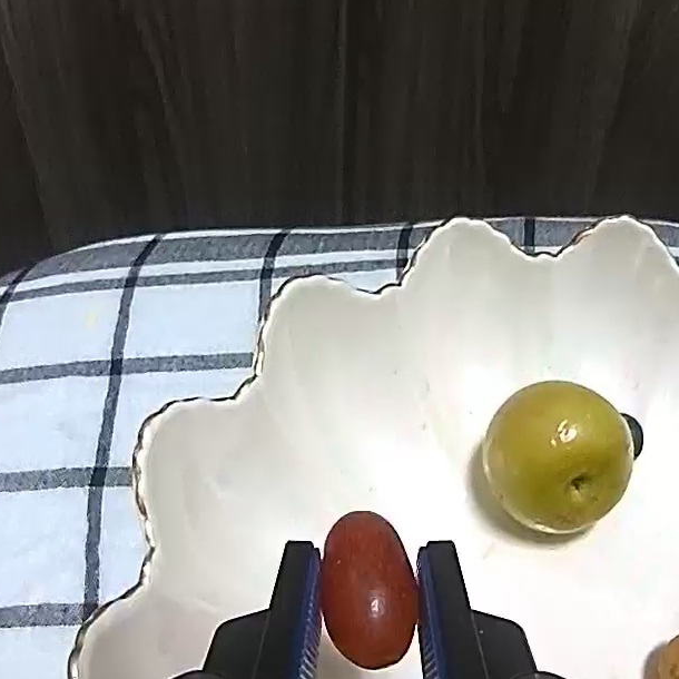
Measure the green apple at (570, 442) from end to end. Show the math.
True span ~ 4.6 cm
Edge pixels: (505, 509), (609, 404)
Apparent span = sqrt((609 - 505)**2 + (509 - 404)**2) = 148 px
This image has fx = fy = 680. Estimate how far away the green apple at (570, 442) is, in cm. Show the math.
Distance = focal length * true span / apparent span = 680 * 4.6 / 148 = 21.1 cm
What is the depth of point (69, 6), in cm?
36.2
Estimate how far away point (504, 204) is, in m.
0.610
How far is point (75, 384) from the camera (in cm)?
26.1
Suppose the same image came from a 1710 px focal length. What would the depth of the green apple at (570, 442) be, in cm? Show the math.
Distance = focal length * true span / apparent span = 1710 * 4.6 / 148 = 53.1 cm
